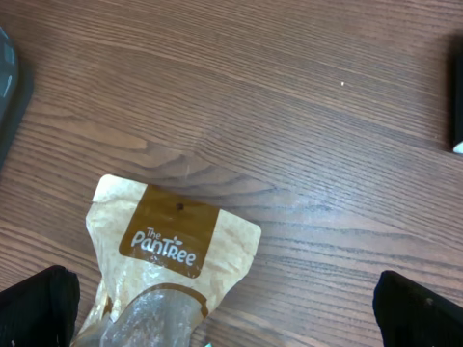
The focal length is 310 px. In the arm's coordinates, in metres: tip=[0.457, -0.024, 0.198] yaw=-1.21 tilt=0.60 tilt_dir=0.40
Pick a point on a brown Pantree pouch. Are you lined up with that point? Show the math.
Brown Pantree pouch: pixel (176, 246)
Going straight down, the gripper lands at: (226, 243)
Gap right in the picture ≈ -0.041 m
Gap up in the picture ≈ -0.001 m
Picture right, in the arm's axes = (cos(yaw), sin(yaw)) = (cos(-1.21), sin(-1.21)) = (0.353, -0.936)
Picture up, in the arm's axes = (-sin(yaw), cos(yaw)) = (0.936, 0.353)
Move = gap right · picture right + gap up · picture up = -0.041 · (0.353, -0.936) + (-0.001) · (0.936, 0.353) = (-0.015, 0.038) m
Target = tip + move = (0.457, -0.024) + (-0.015, 0.038) = (0.442, 0.014) m
Length of the move = √((-0.015)² + 0.038²) = 0.041 m
Lined up (within 0.02 m)? 0.041 ≥ 0.02, so no
